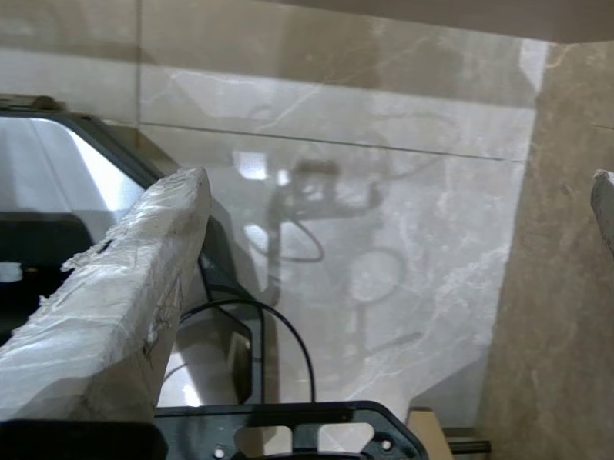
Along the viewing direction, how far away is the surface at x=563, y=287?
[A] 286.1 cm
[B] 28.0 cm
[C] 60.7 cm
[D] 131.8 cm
C
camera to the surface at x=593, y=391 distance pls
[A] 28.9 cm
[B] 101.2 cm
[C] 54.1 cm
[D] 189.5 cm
C
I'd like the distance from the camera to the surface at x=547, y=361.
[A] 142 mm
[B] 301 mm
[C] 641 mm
C
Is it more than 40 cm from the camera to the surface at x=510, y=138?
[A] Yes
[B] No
A
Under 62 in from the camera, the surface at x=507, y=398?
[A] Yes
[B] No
A
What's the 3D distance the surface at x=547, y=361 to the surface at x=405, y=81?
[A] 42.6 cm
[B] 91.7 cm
A
